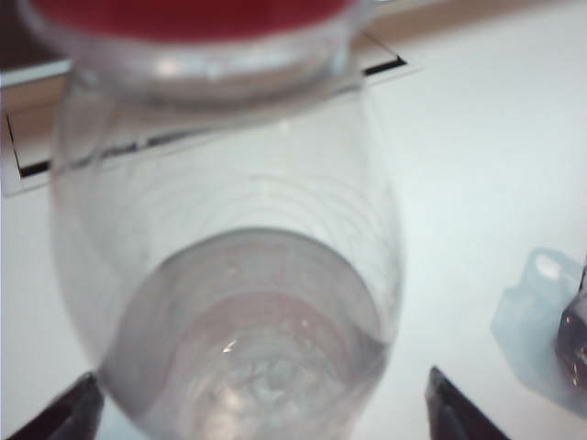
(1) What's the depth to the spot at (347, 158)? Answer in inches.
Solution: approx. 13.6 inches
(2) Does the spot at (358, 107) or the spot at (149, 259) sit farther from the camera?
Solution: the spot at (358, 107)
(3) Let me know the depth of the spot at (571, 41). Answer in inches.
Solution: approx. 19.5 inches
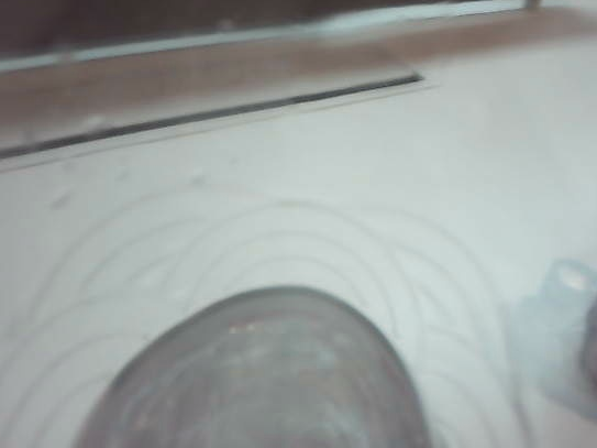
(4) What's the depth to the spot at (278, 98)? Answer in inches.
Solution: approx. 17.4 inches
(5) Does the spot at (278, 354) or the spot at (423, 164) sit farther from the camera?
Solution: the spot at (423, 164)
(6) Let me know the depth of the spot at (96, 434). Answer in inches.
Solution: approx. 8.1 inches
